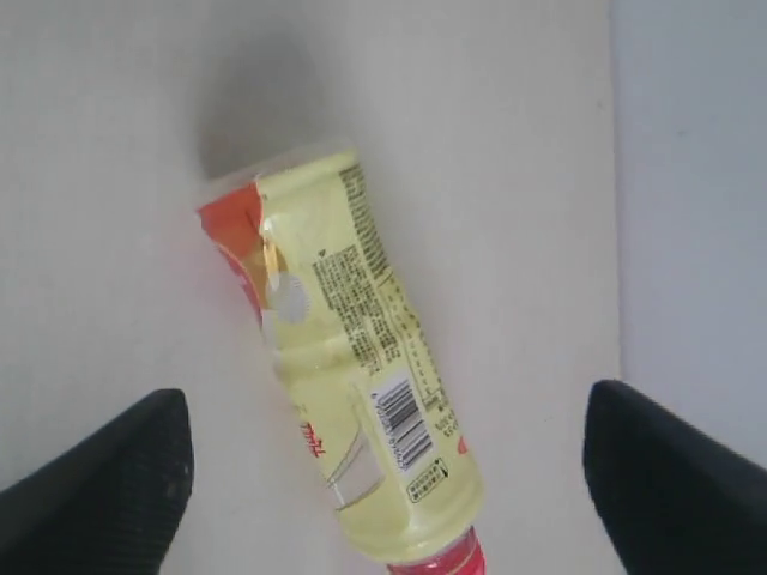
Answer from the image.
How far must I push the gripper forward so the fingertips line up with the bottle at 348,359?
Approx. 8.8 centimetres
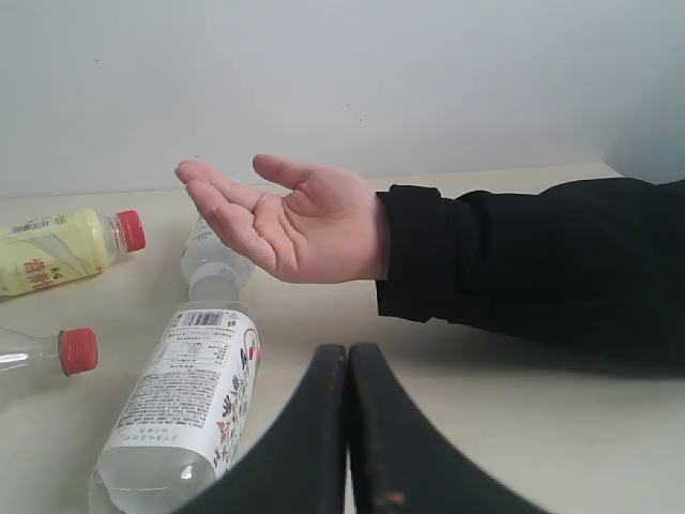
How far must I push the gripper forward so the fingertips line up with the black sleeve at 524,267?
Approx. 19.4 centimetres
